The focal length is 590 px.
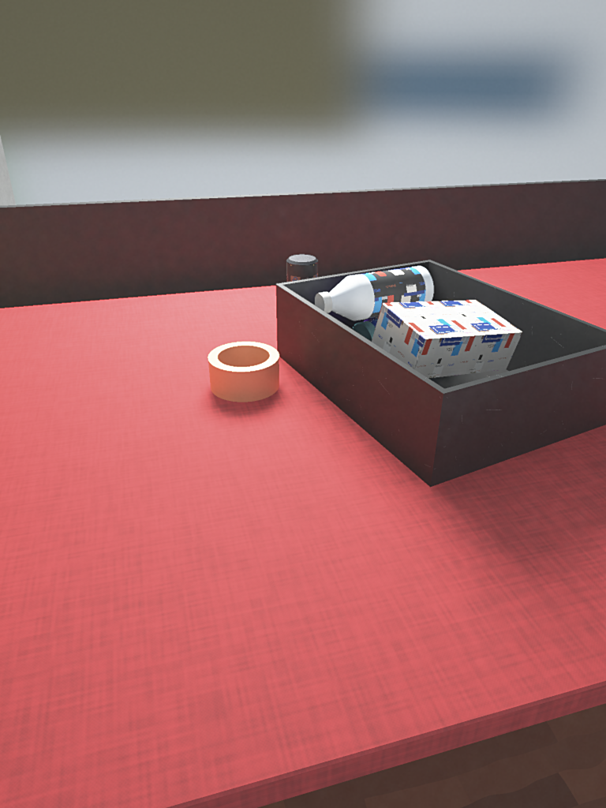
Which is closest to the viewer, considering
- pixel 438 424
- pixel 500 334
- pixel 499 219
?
pixel 438 424

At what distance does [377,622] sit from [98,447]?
412 mm

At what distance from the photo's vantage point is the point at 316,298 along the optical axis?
85.8 cm

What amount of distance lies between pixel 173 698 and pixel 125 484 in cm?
27.8

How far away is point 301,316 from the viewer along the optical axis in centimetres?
85.5

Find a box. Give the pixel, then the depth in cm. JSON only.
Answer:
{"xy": [446, 337], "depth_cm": 71.2}

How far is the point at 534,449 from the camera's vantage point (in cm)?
72.5

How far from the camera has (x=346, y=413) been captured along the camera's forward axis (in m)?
0.799

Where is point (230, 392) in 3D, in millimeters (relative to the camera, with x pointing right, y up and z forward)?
(-101, 16, 823)

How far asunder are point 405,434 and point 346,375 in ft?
0.439

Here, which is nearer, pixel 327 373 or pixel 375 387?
pixel 375 387

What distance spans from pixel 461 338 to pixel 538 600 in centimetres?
32.8

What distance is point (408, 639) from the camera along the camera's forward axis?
482 millimetres

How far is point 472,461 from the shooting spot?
676mm

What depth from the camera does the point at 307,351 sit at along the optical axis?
86.3cm

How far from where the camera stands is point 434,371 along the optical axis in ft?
2.422

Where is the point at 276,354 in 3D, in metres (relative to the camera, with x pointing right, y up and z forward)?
(-0.038, 0.072, 0.853)

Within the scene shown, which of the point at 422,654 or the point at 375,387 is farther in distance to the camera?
the point at 375,387
